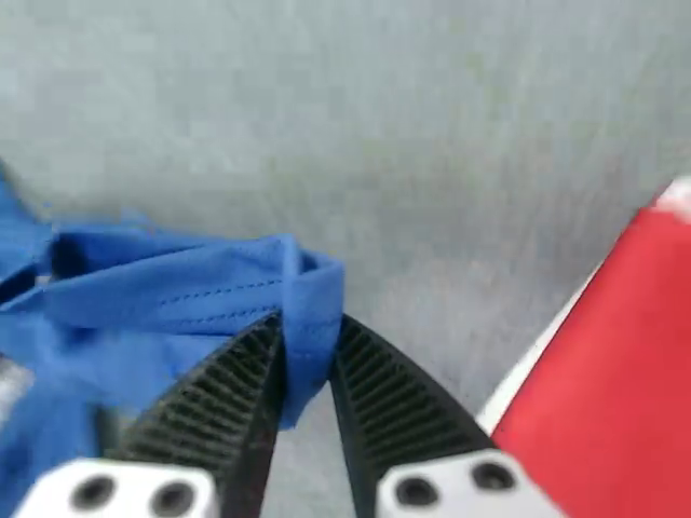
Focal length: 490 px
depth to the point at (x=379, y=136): 20 centimetres
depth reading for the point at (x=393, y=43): 19 centimetres
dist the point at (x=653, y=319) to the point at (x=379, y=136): 13 centimetres
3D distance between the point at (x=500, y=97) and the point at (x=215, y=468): 17 centimetres
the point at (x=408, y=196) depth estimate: 20 centimetres
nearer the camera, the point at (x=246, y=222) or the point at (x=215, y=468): the point at (x=215, y=468)
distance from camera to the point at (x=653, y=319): 19 centimetres
